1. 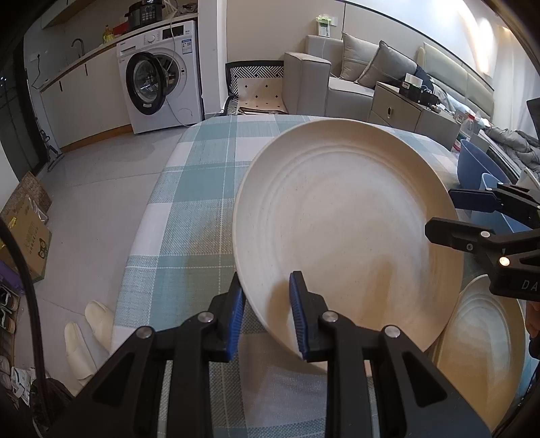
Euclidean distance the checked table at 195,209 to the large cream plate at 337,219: 14.6 cm
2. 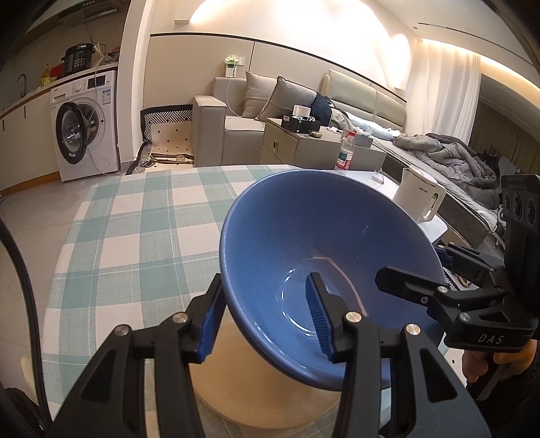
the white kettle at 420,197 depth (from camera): 59.8 cm
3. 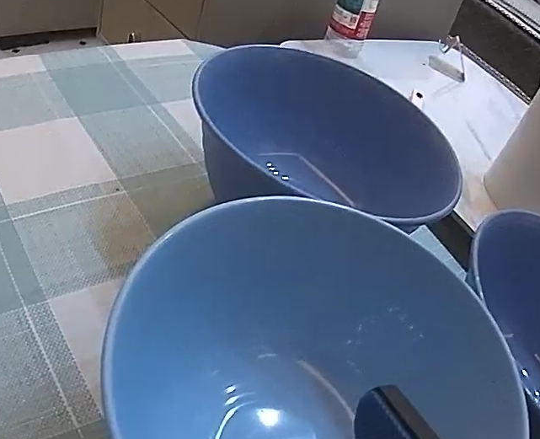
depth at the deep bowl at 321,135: 37.3 cm
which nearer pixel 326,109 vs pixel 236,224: pixel 236,224
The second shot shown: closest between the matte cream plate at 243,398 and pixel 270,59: the matte cream plate at 243,398
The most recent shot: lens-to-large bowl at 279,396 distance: 23.9 cm
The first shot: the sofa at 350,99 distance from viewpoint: 112.7 cm
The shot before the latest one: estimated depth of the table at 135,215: 36.0 cm
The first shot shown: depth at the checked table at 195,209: 21.6 cm
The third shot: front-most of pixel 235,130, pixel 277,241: pixel 277,241
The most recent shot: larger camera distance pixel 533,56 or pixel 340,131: pixel 533,56
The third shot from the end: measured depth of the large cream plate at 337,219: 16.4 cm
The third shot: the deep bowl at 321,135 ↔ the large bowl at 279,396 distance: 19.9 cm
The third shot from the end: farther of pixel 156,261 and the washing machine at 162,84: the washing machine at 162,84
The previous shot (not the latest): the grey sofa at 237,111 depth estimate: 183.2 cm
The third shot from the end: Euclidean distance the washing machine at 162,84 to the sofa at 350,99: 124.6 cm
